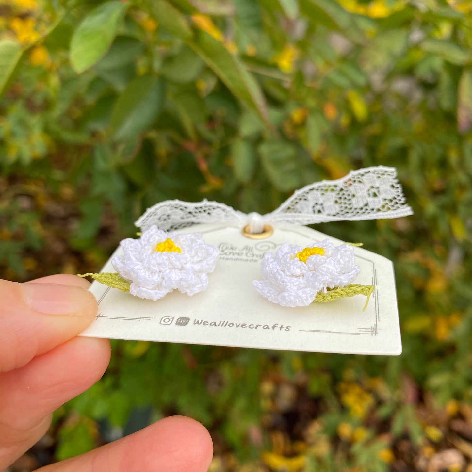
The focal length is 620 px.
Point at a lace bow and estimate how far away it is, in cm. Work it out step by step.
Position in the image: (297, 207)
Edges: (136, 222), (402, 194)
Apparent size = sqrt((402 - 136)**2 + (222 - 194)**2) = 267 px
Real size ~ 5.2 cm
Depth = focal length * real size / apparent size = 620 * 5.2 / 267 = 12.1 cm
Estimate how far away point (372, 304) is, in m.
0.10
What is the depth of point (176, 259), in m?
0.11
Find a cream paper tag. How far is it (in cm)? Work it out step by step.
Position in the image: (251, 308)
Edges: (100, 303), (397, 308)
Apparent size = sqrt((397 - 100)**2 + (308 - 303)**2) = 297 px
Real size ~ 5.0 cm
Depth = focal length * real size / apparent size = 620 * 5.0 / 297 = 10.4 cm
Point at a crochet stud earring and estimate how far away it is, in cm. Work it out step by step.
Position in the image: (161, 265)
Edges: (80, 276), (217, 256)
Apparent size = sqrt((217 - 80)**2 + (276 - 256)**2) = 138 px
Real size ~ 2.4 cm
Depth = focal length * real size / apparent size = 620 * 2.4 / 138 = 10.8 cm
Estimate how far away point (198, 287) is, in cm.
10.7
